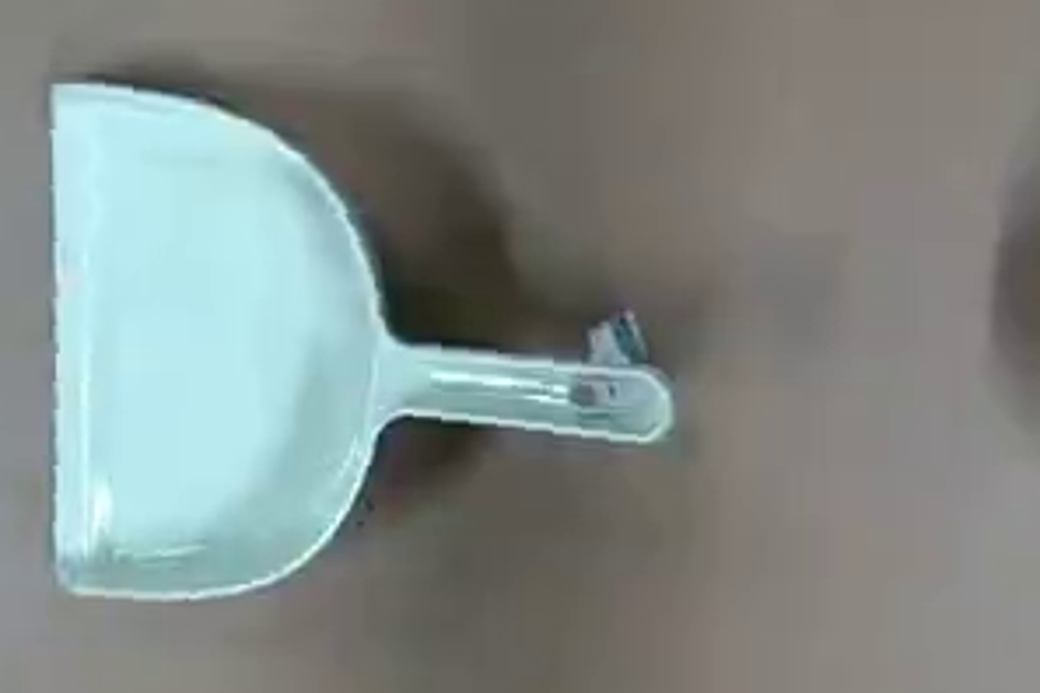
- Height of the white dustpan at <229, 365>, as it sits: 5.5 centimeters.
